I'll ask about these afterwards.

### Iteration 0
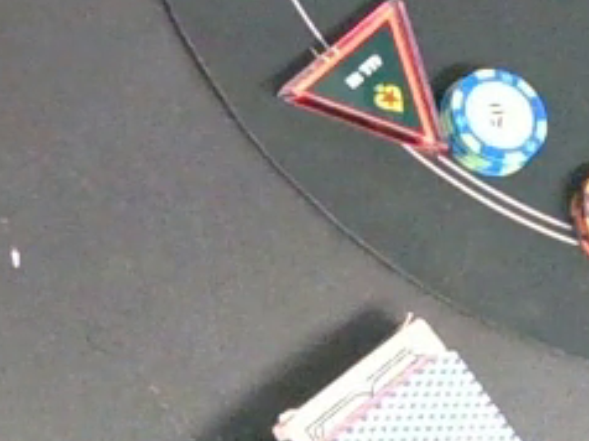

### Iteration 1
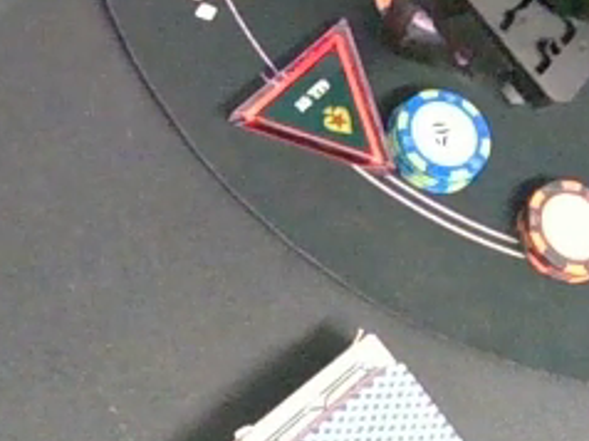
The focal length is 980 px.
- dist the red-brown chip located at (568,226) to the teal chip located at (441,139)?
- ~6.2 cm.
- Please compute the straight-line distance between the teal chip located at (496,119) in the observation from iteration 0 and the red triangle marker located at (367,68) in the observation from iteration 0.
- ~5.4 cm.
